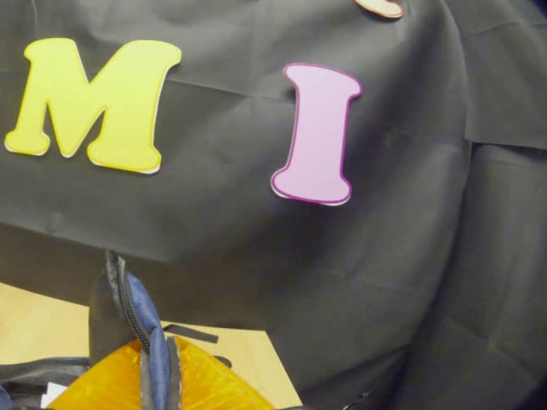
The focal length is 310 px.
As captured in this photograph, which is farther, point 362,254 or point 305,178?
point 362,254

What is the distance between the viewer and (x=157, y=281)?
56.4 cm

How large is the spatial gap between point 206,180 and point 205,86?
20.4 centimetres

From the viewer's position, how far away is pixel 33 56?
448mm

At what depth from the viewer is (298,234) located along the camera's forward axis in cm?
59.8

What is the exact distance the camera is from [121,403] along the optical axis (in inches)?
2.60

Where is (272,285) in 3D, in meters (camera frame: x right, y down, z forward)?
(0.004, 0.187, 0.625)

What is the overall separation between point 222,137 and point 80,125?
0.926 feet

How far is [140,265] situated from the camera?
1.788 feet

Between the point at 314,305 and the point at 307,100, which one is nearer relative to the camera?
the point at 307,100

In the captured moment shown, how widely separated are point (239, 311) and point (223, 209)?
0.268 metres

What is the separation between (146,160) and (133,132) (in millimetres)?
67

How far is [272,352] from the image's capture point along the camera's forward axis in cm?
62.5

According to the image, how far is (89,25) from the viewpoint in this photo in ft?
1.543

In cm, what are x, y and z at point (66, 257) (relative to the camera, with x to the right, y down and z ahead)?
(-41.3, 11.9, 50.9)

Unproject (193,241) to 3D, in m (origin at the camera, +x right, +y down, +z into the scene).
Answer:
(-0.149, 0.077, 0.560)

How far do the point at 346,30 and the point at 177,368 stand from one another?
73.0cm

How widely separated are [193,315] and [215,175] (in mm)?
351

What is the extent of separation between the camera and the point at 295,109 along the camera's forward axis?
1.811 ft

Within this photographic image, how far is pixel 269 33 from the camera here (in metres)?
0.551
